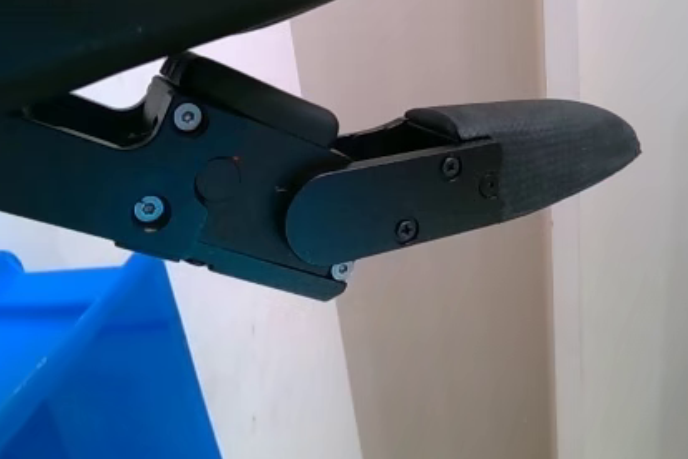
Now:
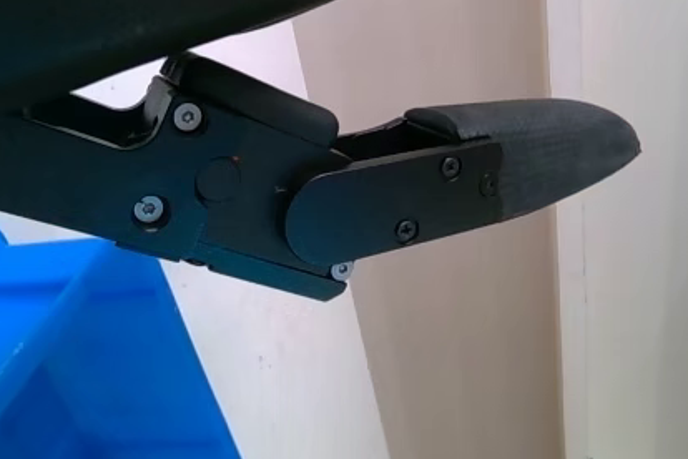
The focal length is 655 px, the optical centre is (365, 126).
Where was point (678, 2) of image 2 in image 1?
[675, 83]
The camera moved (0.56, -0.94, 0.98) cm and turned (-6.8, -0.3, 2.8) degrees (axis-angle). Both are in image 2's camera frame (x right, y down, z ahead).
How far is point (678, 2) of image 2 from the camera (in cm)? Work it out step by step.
Match in image 1: (675, 83)
Lens distortion: small
Corrected for the turn = (675, 83) rotated by (6.8, 0.3, -2.8) degrees = (680, -12)
Shift in y = -12 - 2 = -14 px
Pixels from centre = -12 - 126 = -138 px
Depth = (focal length · move down - pixels from centre · move ahead) / shift = (655 · (-0.94) - (-138) · 0.98) / (-14) = (-615.7 - (-135.24)) / (-14) = -480.46 / (-14) = 34.3 cm
